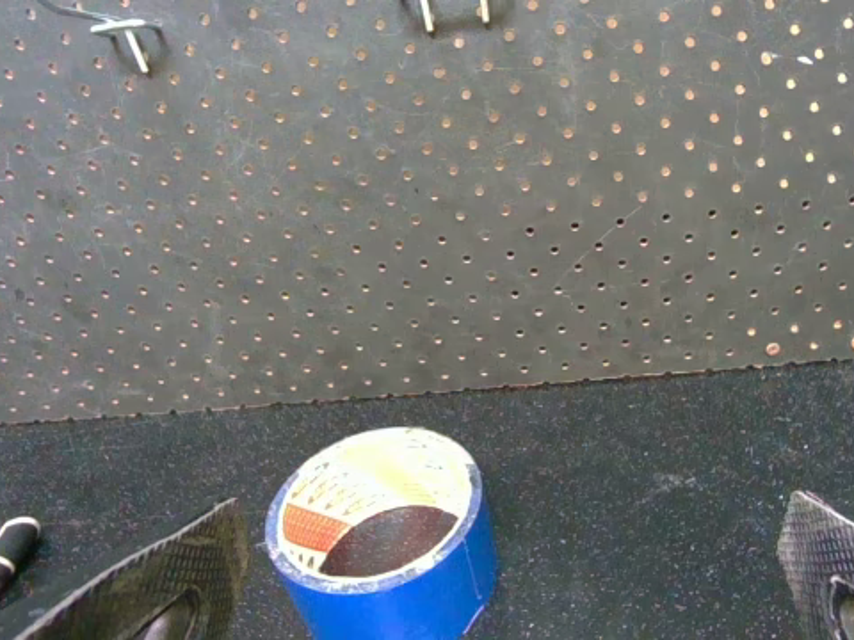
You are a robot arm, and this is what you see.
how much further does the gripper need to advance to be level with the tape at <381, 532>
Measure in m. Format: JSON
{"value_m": 0.131}
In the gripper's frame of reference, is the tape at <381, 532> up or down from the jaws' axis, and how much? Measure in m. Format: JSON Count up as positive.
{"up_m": -0.154}
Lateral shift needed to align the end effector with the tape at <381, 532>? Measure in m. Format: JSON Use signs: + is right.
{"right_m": -0.069}
